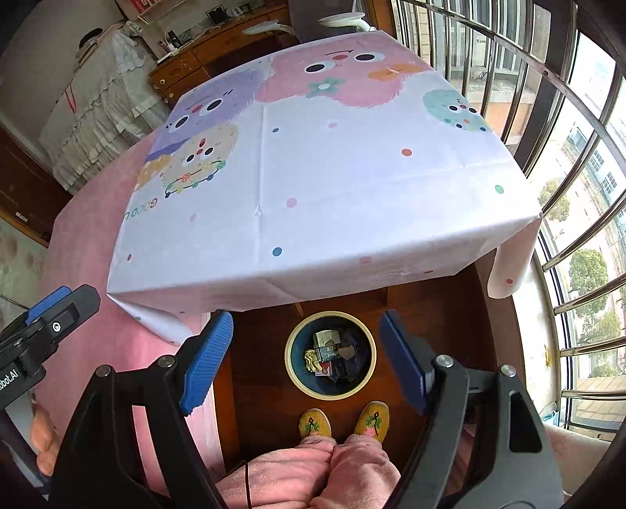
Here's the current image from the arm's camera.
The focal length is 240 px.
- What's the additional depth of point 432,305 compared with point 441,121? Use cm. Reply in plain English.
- From the camera, point 432,305 is more distant than point 441,121 by 50.8 cm.
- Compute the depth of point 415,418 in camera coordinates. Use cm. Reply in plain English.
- The range from the camera to point 415,418 is 62.6 cm.
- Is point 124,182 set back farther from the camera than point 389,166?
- Yes
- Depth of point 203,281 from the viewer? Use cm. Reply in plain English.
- The distance from the camera to point 203,281 is 27.5 cm.
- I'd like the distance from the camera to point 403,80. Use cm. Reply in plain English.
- The camera is separated from point 403,80 by 33.4 cm.
